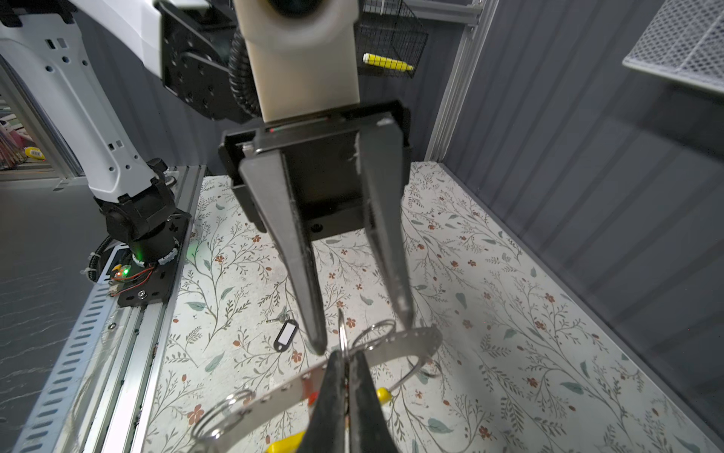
(1) Identify the one closer to the camera: the surface at 631,392 or the surface at 522,135.
Solution: The surface at 631,392.
(2) The surface at 545,212 or the surface at 604,281: which one is farther away from the camera?
Solution: The surface at 545,212.
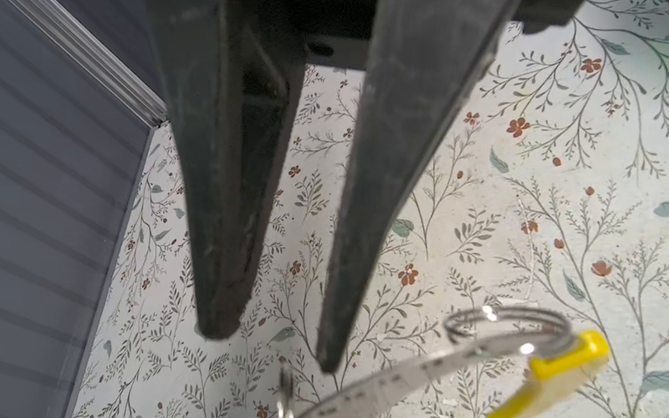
(3) Identify the one closer to the camera: the surface at 170,260 or the surface at 444,107.
Solution: The surface at 444,107.
(4) The surface at 67,55 or the surface at 168,337: which one is farther away from the camera?
Solution: The surface at 67,55.
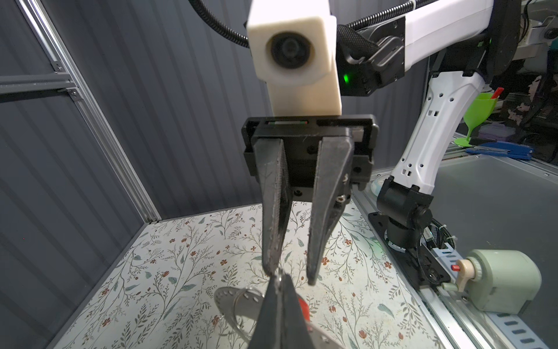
(5) Identify the one closer to the camera: the surface at 488,58 or the surface at 385,225.
Solution: The surface at 488,58.
(6) The surface at 297,314 or the surface at 489,109: which one is farther away from the camera?
Solution: The surface at 489,109.
